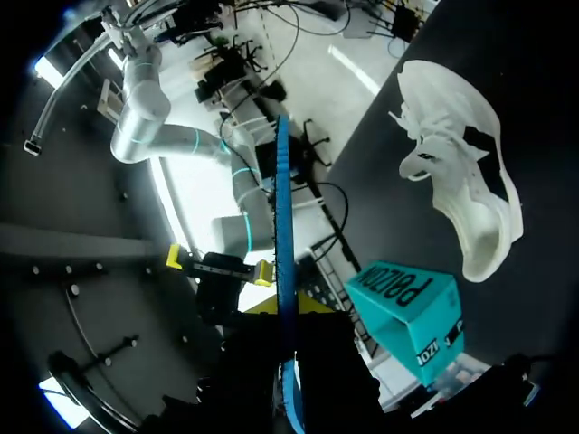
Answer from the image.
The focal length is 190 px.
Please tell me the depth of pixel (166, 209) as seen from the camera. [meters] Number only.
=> 2.73
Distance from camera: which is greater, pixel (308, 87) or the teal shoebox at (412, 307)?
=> pixel (308, 87)
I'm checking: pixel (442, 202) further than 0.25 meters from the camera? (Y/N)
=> N
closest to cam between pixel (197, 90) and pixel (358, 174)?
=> pixel (358, 174)
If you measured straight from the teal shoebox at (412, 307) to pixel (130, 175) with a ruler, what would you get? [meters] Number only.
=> 4.31
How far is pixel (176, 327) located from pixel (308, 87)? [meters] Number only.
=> 3.97
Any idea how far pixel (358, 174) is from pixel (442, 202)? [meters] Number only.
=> 0.37
